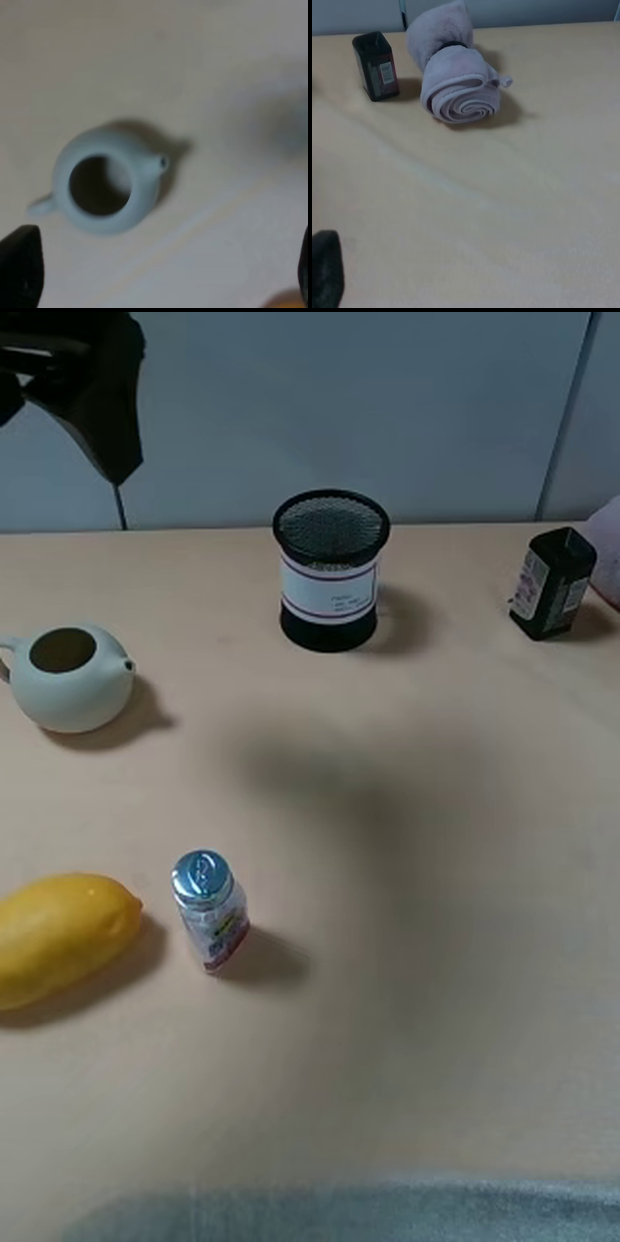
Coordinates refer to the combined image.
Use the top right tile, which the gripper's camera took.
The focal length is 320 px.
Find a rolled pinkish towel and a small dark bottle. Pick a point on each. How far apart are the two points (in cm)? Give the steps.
Rolled pinkish towel: at (458, 83), depth ≈ 44.5 cm
Small dark bottle: at (377, 66), depth ≈ 50.4 cm
Gap across the image ≈ 13.5 cm
Depth gap = 50.4 − 44.5 = 5.9 cm
Total distance = √(gap across the image² + depth gap²) = √(13.5² + 5.9²) = 14.7 cm
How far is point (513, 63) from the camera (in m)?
0.63
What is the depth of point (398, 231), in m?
0.39
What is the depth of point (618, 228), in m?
0.40
